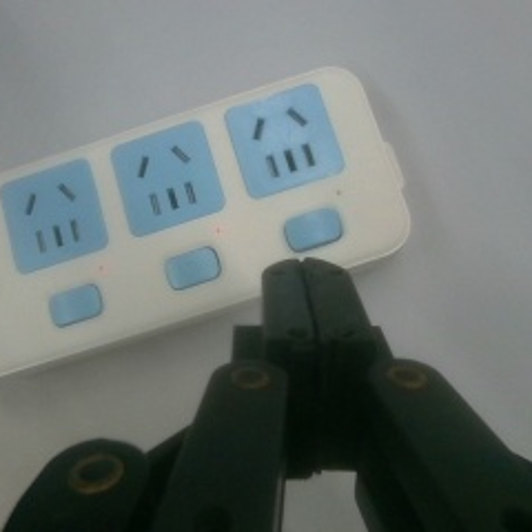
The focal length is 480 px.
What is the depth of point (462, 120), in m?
0.192
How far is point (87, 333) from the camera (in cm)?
16.1
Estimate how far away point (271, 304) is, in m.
0.094
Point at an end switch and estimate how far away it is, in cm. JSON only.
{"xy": [313, 229], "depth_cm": 15.9}
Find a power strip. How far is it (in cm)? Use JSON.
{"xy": [167, 222], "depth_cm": 16.3}
